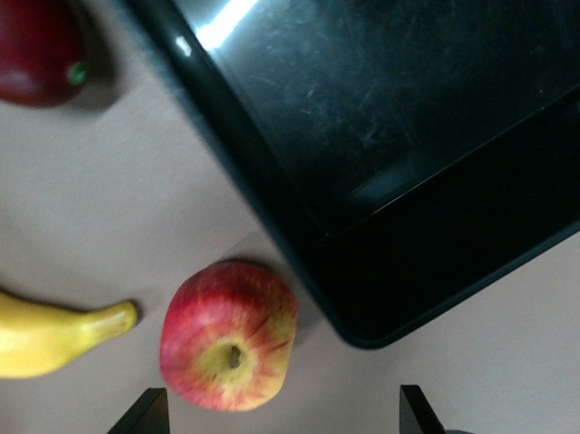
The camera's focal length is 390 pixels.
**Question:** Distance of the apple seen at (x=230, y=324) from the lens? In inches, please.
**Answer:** 6.8

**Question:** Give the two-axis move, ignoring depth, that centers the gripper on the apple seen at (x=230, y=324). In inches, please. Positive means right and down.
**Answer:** (-1.0, -1.1)

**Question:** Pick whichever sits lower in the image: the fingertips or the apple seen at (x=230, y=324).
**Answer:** the fingertips

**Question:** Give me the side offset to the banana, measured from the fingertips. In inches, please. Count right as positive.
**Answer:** -5.3

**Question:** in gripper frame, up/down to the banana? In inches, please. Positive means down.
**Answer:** -0.4

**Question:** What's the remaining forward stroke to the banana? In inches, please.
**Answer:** 1.5

